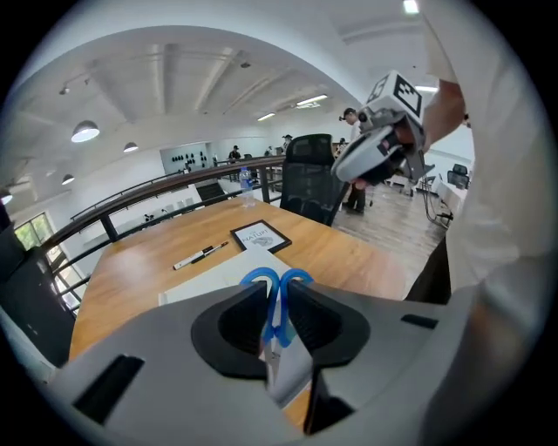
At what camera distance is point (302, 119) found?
4.62m

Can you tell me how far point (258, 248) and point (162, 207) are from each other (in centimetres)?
596.2

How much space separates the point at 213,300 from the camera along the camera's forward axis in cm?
6.7

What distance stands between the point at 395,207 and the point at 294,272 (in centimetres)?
317.6

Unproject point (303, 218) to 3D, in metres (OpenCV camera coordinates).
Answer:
(0.120, -0.005, 0.600)

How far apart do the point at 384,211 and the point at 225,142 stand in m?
6.65

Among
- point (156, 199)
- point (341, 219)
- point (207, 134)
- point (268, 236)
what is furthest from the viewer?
point (207, 134)

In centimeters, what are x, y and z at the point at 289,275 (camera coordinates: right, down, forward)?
(1.0, 4.7, 10.4)

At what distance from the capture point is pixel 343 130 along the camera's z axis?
373.9 cm

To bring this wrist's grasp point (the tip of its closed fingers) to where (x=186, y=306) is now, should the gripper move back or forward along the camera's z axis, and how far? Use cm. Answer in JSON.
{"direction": "back", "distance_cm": 5.3}

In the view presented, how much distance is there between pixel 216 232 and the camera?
528mm

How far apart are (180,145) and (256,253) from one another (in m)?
6.48

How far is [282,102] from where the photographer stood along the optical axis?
4476 millimetres

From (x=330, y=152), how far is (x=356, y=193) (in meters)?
1.86

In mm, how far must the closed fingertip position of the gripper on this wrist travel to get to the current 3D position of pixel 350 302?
58

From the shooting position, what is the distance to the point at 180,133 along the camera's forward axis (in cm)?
400.9

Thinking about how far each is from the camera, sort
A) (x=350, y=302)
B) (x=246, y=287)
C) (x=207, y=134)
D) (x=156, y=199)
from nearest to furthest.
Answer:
(x=350, y=302)
(x=246, y=287)
(x=156, y=199)
(x=207, y=134)

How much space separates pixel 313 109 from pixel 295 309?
6.15m

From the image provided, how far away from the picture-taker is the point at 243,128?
562.3 cm

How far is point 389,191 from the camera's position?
3.06 metres

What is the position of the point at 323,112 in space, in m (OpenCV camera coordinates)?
(1.714, -3.989, 3.956)

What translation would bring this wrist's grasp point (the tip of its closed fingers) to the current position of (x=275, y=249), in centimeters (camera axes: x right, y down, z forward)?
(-1.7, 4.2, 29.7)

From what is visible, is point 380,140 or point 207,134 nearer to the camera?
point 380,140

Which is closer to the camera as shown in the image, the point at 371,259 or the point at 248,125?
the point at 371,259

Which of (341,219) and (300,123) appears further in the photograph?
(300,123)

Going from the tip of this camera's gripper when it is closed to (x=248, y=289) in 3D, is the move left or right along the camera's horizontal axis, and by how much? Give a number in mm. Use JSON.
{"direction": "left", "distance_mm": 30}

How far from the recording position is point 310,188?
797 mm
